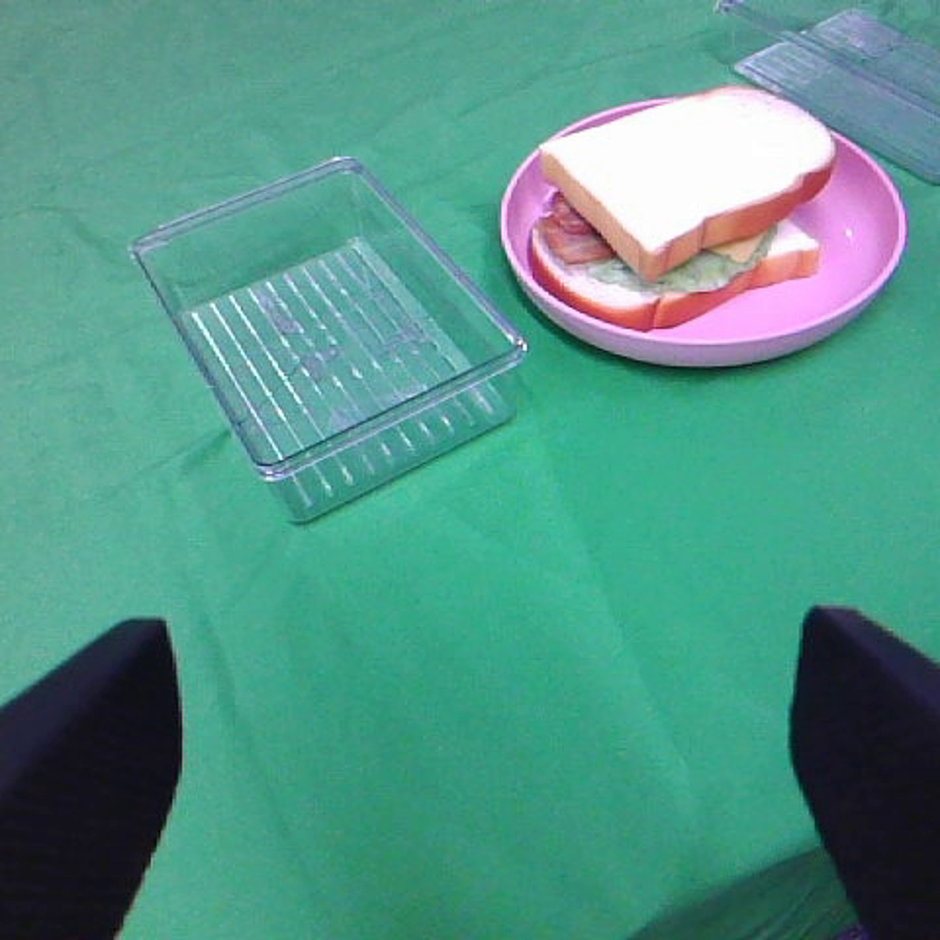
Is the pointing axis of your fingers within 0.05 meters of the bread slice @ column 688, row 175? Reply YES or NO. NO
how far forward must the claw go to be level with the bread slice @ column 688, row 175 It's 40.3 centimeters.
